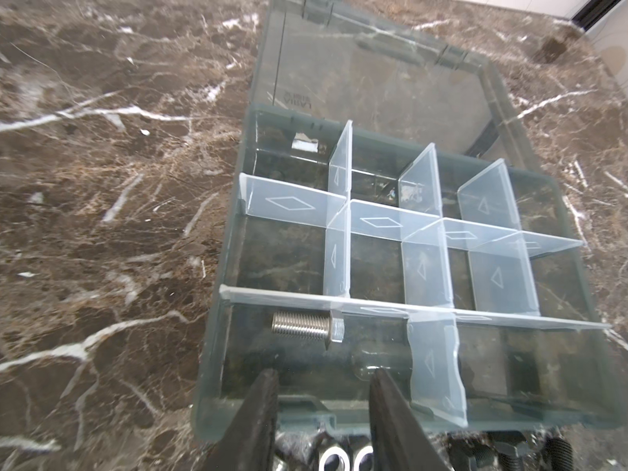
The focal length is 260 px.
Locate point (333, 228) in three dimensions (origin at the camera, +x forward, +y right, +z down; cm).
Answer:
(20.1, 1.5, -0.5)

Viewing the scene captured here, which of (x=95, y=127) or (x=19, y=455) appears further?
(x=95, y=127)

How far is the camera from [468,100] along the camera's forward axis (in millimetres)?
335

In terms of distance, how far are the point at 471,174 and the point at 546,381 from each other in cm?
19.1

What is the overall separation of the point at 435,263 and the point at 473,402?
118 millimetres

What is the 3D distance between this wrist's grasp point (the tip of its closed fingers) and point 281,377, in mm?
104

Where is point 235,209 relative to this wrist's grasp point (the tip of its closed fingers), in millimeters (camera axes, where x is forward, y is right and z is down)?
(75, -52, -66)

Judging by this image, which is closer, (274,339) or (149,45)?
(274,339)

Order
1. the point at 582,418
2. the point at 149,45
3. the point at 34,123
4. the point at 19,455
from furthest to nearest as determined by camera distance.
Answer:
the point at 149,45 → the point at 34,123 → the point at 582,418 → the point at 19,455

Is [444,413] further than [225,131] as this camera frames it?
No

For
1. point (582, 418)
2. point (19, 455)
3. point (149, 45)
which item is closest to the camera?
point (19, 455)

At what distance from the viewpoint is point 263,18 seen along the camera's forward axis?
0.296m

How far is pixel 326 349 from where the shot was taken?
0.187m

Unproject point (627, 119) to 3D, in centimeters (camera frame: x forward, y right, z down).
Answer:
(42.4, 52.7, -18.3)

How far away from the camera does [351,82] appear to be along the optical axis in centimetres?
29.6

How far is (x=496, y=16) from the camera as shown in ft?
1.400

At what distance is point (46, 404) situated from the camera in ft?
0.516

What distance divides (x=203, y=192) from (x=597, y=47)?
2.674 feet

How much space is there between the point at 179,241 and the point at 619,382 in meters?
0.433

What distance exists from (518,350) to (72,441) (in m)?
0.337

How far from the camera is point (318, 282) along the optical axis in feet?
0.703

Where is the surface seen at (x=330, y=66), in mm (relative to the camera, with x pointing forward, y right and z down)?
(296, 19, -177)

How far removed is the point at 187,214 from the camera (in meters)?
0.210

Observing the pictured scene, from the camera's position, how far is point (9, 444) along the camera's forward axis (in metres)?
0.149

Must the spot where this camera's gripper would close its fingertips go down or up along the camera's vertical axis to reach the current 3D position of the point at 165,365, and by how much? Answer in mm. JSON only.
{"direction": "down", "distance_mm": 29}

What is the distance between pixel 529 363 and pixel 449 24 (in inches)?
16.93

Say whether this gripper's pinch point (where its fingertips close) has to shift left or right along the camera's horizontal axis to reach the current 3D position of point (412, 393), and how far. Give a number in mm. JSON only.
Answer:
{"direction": "right", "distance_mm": 73}
